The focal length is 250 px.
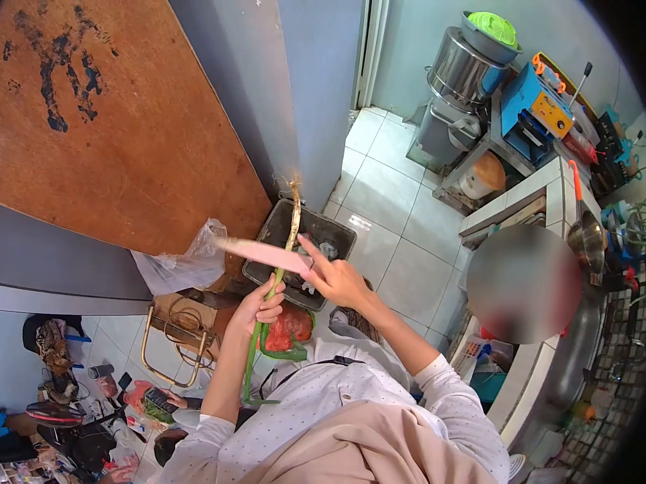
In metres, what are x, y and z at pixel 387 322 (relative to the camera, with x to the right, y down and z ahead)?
(0.108, 0.130, 0.382)

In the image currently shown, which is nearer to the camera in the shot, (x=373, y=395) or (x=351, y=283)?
(x=373, y=395)

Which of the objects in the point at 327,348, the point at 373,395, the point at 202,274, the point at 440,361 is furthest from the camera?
the point at 202,274

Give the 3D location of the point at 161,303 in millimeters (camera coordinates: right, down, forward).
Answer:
(-559, 217, 716)

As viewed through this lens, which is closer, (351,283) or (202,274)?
(351,283)

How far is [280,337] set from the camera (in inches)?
34.13

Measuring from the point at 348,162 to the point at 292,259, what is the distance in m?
1.24

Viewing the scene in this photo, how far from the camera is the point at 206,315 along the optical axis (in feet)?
2.32

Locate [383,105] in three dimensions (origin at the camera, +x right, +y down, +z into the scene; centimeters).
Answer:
(47.0, -98.7, 157.9)

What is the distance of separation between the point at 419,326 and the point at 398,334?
3.473 feet

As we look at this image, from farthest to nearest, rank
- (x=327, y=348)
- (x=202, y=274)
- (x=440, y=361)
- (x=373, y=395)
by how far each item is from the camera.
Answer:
(x=202, y=274), (x=327, y=348), (x=440, y=361), (x=373, y=395)

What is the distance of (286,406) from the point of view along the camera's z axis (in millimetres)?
241

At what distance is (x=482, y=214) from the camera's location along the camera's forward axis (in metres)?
1.23

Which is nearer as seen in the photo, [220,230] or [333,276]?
[333,276]

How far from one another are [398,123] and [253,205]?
54.37 inches

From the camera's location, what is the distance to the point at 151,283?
431 mm

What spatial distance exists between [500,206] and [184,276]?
54.73 inches

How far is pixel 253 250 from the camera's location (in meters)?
0.39

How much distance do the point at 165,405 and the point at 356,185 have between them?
155.6cm

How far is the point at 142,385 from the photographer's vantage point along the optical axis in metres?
1.14

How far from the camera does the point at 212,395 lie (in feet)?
1.07

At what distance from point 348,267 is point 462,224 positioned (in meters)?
1.34

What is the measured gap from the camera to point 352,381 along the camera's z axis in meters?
0.30
